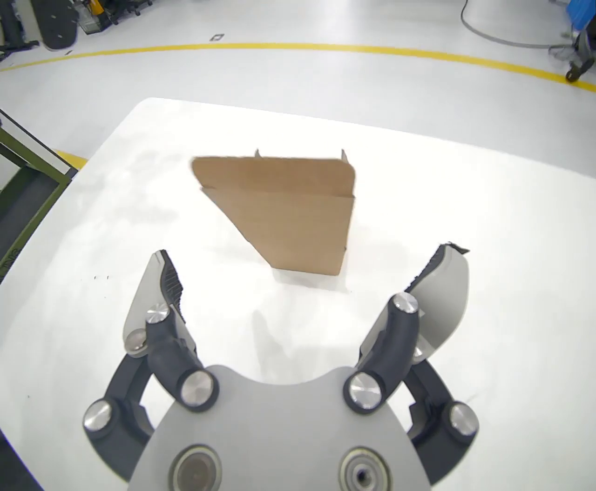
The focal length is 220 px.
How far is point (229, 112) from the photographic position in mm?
390

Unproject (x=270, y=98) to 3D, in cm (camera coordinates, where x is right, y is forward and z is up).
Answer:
(-13.3, 135.4, 84.1)

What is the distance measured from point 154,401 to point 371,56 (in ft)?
6.274

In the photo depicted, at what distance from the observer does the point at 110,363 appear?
0.247m

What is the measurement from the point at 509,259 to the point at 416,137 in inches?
7.41

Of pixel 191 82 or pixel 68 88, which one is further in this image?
pixel 68 88

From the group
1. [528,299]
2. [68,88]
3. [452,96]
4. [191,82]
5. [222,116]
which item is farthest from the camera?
[68,88]

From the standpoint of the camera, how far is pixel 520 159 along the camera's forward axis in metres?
0.257

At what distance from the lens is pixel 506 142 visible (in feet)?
3.203

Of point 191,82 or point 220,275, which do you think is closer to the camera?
point 220,275

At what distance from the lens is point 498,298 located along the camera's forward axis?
20.4cm

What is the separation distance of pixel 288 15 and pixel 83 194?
2.340 meters

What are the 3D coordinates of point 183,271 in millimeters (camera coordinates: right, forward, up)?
(-137, 279, -47)

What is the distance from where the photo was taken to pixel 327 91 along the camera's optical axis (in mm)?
1303

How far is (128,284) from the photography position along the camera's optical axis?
0.285 metres

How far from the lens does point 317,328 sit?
0.742 feet

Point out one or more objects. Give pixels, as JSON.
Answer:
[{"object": "carton", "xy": [289, 218]}]

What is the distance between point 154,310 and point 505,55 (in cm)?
216.9
